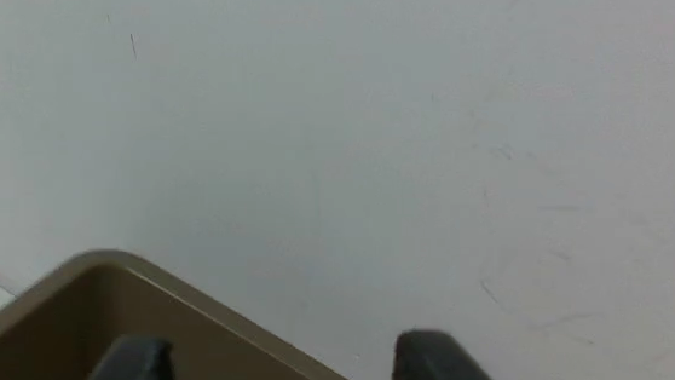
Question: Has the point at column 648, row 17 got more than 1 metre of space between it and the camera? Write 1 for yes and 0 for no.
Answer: 0

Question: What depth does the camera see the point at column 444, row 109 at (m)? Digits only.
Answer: 0.515

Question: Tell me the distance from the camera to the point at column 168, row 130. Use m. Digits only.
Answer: 0.611

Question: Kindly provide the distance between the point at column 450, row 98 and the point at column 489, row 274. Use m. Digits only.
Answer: 0.093

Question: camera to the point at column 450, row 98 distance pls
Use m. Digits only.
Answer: 0.511

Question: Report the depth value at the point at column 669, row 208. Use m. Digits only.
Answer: 0.483

